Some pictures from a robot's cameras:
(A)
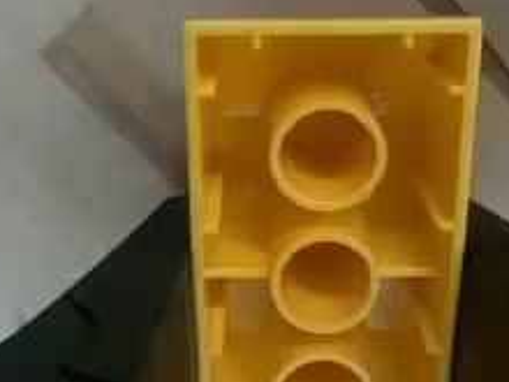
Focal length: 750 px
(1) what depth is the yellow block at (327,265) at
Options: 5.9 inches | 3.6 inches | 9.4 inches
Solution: 3.6 inches
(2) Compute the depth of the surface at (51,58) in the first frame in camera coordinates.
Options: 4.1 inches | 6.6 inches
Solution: 4.1 inches
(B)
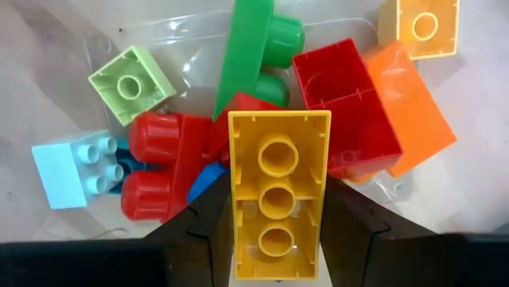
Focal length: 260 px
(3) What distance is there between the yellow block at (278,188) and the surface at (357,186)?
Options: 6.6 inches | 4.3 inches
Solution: 4.3 inches
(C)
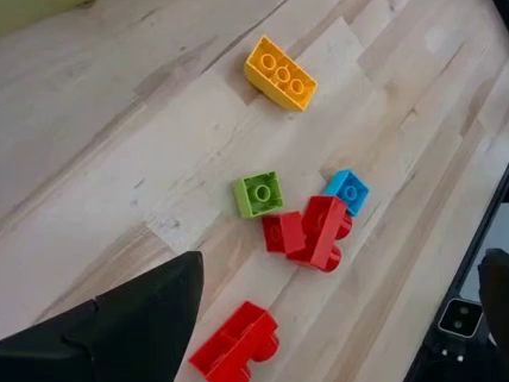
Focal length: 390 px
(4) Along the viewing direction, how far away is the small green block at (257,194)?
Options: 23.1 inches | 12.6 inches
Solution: 12.6 inches
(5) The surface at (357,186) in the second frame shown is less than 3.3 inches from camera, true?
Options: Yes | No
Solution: No
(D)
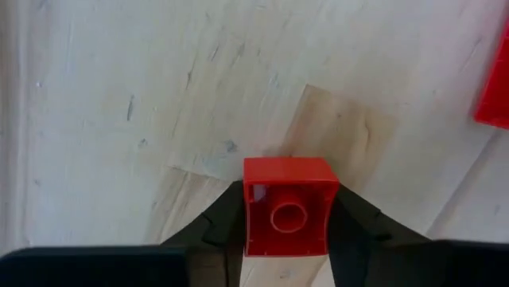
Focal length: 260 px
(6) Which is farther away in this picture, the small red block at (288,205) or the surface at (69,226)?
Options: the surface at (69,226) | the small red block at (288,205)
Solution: the surface at (69,226)
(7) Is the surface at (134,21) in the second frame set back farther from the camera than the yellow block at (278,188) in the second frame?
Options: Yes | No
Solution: Yes
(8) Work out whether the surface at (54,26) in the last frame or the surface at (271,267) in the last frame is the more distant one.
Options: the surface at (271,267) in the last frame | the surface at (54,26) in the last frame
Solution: the surface at (271,267) in the last frame
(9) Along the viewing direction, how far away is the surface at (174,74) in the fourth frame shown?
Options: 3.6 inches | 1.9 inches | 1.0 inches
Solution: 3.6 inches
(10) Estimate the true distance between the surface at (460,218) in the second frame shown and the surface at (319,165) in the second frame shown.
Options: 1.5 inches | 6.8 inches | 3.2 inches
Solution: 6.8 inches
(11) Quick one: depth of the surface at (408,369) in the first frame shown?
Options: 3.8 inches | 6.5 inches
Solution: 3.8 inches
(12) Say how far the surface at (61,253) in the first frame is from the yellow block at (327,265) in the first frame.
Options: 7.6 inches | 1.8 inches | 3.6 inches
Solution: 1.8 inches
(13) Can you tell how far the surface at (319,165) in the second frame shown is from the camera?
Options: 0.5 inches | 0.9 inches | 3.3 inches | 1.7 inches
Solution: 3.3 inches
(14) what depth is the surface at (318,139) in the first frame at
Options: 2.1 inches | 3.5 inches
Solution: 3.5 inches
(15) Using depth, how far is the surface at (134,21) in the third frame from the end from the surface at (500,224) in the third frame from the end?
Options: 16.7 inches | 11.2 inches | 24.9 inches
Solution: 11.2 inches
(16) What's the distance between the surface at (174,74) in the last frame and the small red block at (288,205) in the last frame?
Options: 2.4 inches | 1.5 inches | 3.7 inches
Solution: 2.4 inches
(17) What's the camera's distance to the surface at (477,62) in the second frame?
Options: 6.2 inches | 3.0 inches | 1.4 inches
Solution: 6.2 inches
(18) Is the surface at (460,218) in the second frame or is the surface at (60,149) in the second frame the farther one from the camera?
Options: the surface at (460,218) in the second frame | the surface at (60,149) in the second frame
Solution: the surface at (460,218) in the second frame
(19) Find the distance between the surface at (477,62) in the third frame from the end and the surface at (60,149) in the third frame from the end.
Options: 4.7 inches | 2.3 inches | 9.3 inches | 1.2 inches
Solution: 9.3 inches
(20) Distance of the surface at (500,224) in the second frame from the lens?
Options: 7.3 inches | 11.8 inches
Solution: 7.3 inches
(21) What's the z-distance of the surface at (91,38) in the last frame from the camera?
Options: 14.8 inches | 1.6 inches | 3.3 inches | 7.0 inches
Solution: 3.3 inches
